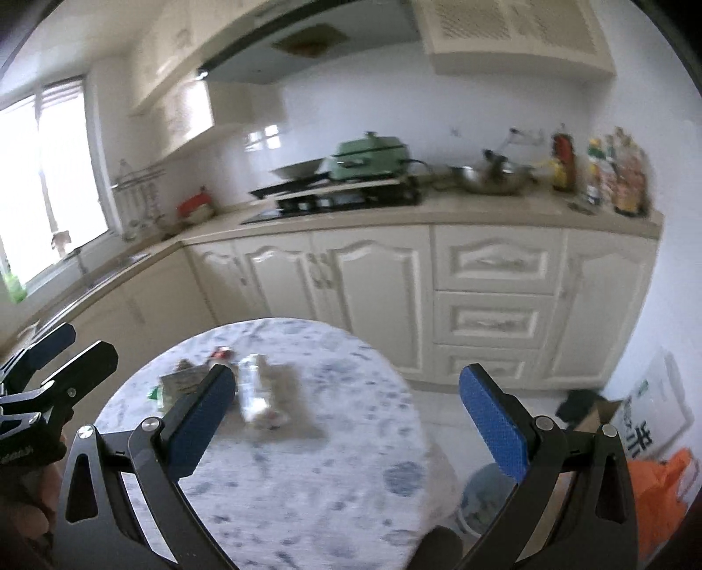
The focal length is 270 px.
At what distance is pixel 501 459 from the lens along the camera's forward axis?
6.5 centimetres

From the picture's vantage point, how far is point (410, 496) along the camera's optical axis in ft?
0.615

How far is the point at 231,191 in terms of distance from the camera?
1601mm

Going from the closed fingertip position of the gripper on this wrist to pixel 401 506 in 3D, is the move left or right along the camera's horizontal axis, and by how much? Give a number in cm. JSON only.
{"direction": "right", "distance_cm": 5.0}

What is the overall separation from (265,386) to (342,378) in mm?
102

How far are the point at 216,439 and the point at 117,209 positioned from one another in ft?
5.679

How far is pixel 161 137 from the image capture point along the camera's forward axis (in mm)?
1281

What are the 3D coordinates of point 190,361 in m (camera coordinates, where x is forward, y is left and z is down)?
(0.432, 0.287, 0.138)

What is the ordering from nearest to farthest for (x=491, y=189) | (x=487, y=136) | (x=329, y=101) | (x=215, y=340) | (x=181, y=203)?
(x=215, y=340)
(x=491, y=189)
(x=487, y=136)
(x=329, y=101)
(x=181, y=203)

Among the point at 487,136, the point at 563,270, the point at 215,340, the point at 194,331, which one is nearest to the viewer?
the point at 215,340

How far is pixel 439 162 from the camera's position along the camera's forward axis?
105.8 centimetres

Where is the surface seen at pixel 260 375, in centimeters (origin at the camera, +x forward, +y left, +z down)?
(33.6, 11.2, 11.9)

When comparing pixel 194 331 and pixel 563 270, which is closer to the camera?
pixel 563 270

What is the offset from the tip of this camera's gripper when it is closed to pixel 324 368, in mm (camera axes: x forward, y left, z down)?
(241, 30, 78)

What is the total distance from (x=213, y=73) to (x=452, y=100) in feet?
3.533

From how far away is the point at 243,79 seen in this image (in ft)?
3.326

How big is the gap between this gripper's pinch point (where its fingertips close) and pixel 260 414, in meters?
0.210

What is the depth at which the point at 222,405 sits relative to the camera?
0.302 ft

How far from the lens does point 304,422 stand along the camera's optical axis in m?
0.292

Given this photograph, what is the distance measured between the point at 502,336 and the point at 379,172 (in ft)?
2.197

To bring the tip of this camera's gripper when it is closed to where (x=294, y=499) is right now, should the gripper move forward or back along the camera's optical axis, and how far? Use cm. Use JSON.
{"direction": "forward", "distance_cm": 7.4}

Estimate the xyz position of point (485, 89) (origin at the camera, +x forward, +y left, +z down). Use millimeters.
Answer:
(798, -593, -834)

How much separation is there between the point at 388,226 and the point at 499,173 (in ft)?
1.316

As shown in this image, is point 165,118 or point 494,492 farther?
point 165,118

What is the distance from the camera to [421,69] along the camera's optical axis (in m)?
0.857

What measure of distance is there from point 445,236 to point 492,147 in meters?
0.619

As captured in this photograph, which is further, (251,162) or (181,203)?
(181,203)
